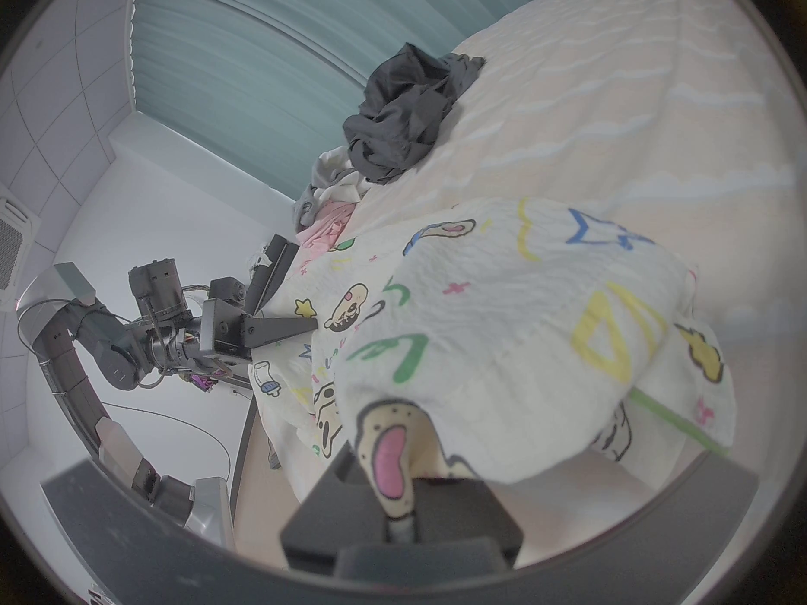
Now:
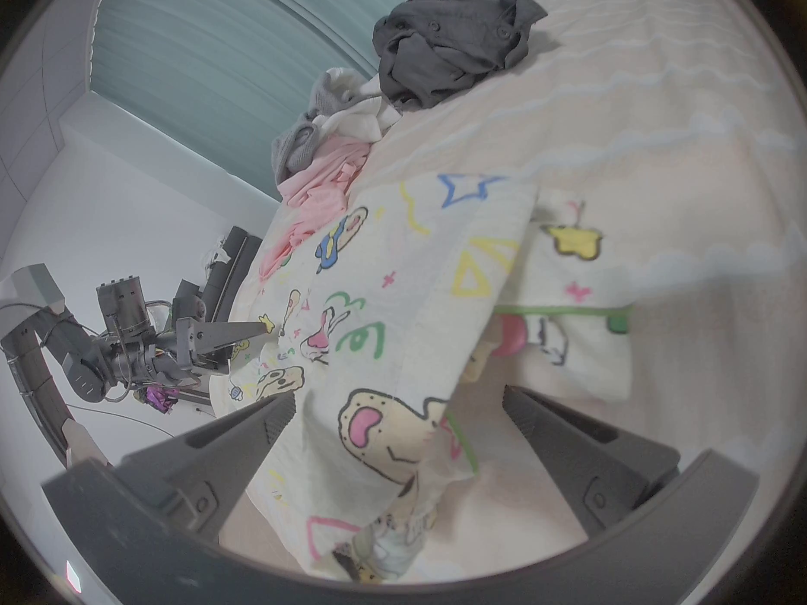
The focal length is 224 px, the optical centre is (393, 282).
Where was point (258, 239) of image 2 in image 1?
[296, 246]
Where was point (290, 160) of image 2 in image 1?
[301, 220]
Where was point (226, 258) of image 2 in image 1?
[268, 262]
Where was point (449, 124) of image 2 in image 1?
[378, 208]
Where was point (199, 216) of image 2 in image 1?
[244, 225]
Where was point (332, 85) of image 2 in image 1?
[323, 166]
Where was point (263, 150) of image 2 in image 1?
[299, 168]
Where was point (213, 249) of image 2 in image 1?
[256, 254]
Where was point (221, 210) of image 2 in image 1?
[263, 220]
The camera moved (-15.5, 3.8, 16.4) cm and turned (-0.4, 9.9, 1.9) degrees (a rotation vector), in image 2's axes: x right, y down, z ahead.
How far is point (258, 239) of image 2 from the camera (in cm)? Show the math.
In image 1: (296, 246)
Lens distortion: too large to triangulate
Estimated depth: about 197.2 cm
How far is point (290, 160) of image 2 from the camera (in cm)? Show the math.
In image 1: (301, 220)
Lens distortion: too large to triangulate
Estimated depth: about 29.6 cm
